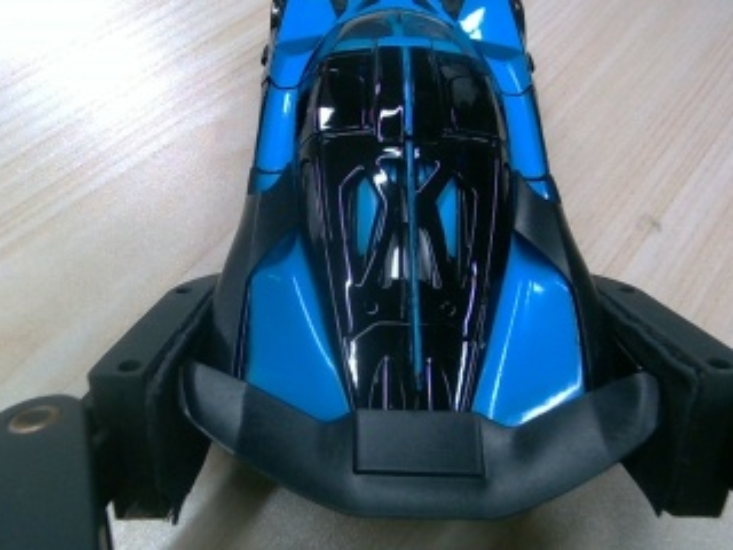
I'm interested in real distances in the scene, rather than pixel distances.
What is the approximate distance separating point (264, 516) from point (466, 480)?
4.4 cm

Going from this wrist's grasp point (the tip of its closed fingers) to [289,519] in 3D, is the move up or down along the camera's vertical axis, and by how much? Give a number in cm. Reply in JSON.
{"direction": "down", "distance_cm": 3.7}

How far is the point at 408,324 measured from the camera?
81 millimetres

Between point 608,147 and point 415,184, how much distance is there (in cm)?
8.0

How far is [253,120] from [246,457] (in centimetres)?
10.7

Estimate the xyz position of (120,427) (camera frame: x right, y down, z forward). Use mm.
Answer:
(-31, 19, 61)

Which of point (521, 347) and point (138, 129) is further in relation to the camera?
point (138, 129)

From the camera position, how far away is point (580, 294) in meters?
0.076

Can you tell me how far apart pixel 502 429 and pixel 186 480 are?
46mm

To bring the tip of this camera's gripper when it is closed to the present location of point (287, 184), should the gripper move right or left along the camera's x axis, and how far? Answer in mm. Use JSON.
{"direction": "left", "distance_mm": 21}

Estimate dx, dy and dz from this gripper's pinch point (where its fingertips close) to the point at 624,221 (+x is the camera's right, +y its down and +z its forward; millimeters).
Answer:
(59, -21, 14)

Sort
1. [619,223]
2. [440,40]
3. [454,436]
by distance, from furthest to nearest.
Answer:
[619,223], [440,40], [454,436]

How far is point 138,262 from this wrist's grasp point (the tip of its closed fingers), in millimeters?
61

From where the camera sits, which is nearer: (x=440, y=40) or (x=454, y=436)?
(x=454, y=436)

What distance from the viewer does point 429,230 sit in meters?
0.087

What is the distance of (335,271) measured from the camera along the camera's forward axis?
0.085 m

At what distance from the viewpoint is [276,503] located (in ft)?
0.303

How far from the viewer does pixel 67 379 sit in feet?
0.336

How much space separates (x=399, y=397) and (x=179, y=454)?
0.107 feet

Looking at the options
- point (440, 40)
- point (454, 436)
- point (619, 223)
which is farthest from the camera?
point (619, 223)

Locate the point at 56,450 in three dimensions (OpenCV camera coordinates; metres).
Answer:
(-0.033, 0.019, 0.052)

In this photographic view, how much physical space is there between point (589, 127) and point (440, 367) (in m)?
0.102

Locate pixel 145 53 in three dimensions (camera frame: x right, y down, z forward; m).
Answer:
(-0.070, -0.071, 0.156)

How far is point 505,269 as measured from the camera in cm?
8.8

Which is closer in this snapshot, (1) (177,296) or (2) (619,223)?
(1) (177,296)

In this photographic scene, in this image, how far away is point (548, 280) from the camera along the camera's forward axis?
0.081 metres

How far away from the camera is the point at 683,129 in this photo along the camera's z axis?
14.5cm
